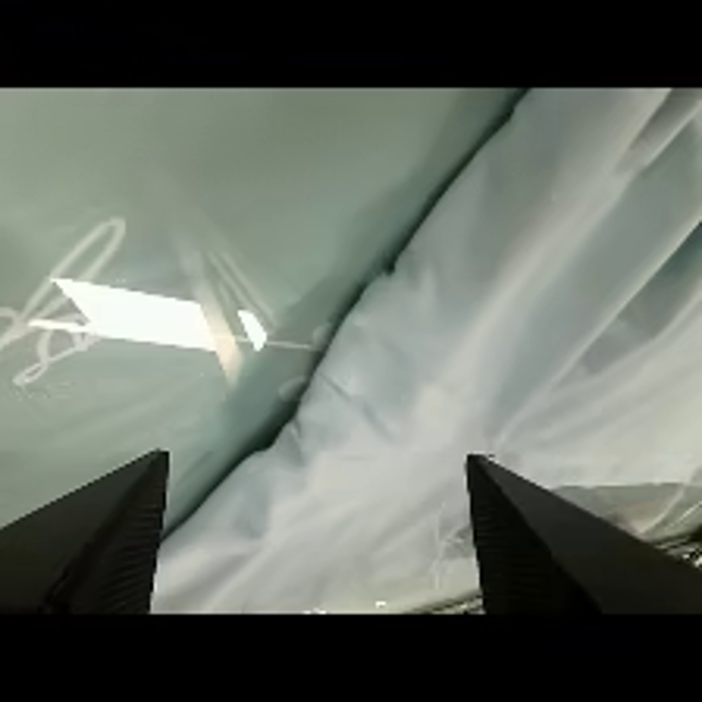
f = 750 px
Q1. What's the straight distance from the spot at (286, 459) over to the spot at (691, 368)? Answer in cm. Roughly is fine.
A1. Around 27 cm

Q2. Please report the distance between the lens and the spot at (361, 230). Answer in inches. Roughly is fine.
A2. Around 8 in

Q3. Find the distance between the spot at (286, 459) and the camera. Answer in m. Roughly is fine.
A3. Around 0.27 m

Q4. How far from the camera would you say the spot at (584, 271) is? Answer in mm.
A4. Around 287 mm

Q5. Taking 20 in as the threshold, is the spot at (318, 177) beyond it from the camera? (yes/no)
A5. No

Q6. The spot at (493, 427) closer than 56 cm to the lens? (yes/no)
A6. Yes

